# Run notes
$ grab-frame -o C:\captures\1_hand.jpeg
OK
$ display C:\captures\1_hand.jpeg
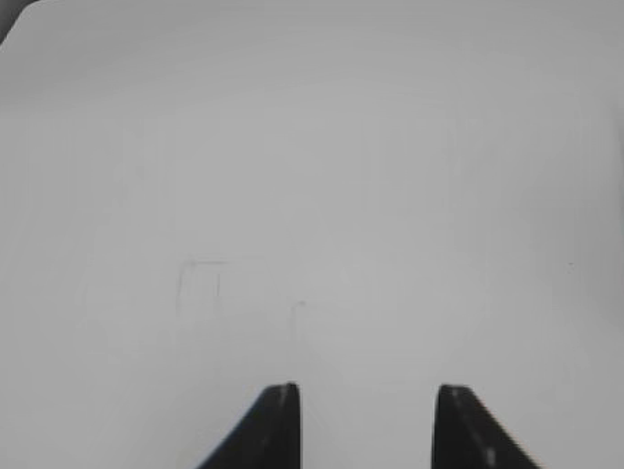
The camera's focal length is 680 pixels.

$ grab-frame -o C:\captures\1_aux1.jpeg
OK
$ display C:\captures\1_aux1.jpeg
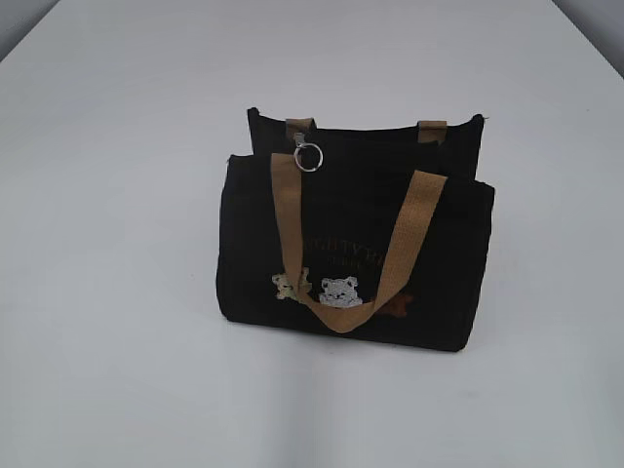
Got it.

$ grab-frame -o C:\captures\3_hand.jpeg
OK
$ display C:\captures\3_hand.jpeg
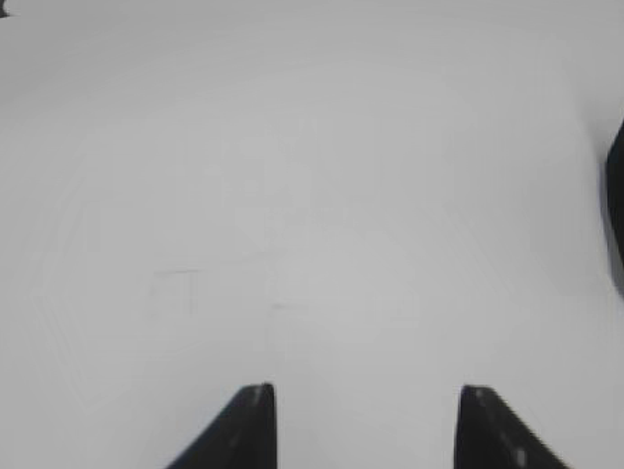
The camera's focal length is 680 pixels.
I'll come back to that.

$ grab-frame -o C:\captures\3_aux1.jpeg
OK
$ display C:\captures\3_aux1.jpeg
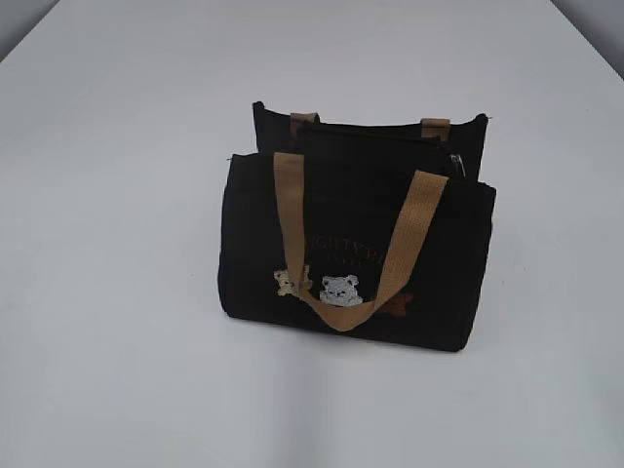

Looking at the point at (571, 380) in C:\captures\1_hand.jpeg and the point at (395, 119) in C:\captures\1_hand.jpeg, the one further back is the point at (395, 119) in C:\captures\1_hand.jpeg.
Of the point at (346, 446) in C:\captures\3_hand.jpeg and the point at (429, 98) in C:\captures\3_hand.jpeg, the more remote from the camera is the point at (429, 98) in C:\captures\3_hand.jpeg.
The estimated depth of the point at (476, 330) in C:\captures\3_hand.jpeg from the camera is 33.1 centimetres.
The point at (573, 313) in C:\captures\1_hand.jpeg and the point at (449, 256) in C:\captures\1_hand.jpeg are 7.0 centimetres apart.
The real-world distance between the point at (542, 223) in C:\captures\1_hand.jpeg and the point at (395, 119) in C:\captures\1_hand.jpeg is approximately 12.6 centimetres.
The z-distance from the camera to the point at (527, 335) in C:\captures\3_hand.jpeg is 32.6 centimetres.
